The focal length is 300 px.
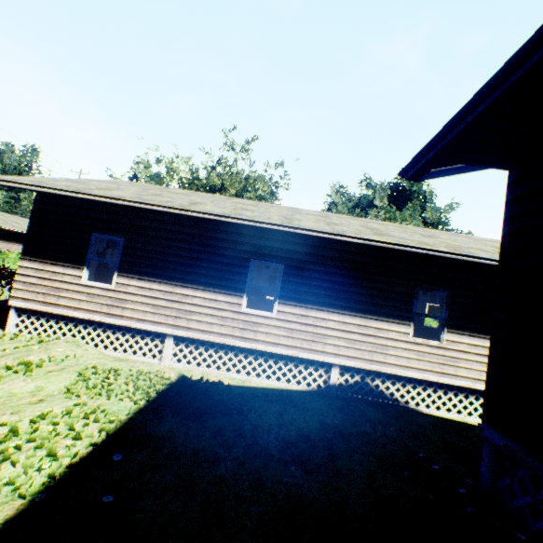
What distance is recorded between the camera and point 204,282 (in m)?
9.12

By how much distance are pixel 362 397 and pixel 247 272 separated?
16.5 ft

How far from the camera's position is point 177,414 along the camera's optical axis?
14.4 ft

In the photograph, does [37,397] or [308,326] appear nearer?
[37,397]

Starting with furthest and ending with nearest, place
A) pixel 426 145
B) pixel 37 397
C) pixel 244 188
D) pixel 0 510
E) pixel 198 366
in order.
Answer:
pixel 244 188
pixel 198 366
pixel 37 397
pixel 426 145
pixel 0 510

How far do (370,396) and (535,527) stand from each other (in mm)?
5832

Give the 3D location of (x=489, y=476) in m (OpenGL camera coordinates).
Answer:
(2.69, -2.52, -3.70)

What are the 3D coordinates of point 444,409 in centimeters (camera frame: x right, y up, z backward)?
(537, -425, -924)

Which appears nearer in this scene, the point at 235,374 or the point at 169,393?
the point at 169,393

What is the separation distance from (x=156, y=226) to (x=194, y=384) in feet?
18.4

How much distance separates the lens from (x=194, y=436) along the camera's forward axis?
3.92 m

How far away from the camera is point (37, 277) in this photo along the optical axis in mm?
9371

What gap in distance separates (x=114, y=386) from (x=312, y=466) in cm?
342

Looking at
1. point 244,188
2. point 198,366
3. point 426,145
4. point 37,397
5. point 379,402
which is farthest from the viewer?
point 244,188

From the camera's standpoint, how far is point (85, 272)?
9295 millimetres

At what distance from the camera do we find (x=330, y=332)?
29.1 feet

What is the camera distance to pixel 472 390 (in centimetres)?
867

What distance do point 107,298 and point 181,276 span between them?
235 centimetres

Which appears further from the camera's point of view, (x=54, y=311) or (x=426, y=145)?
(x=54, y=311)

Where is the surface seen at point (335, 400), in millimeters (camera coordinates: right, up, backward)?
(1822, -3606, -8469)

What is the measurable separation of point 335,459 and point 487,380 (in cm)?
224

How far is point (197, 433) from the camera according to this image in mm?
3998

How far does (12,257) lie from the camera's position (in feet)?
99.0
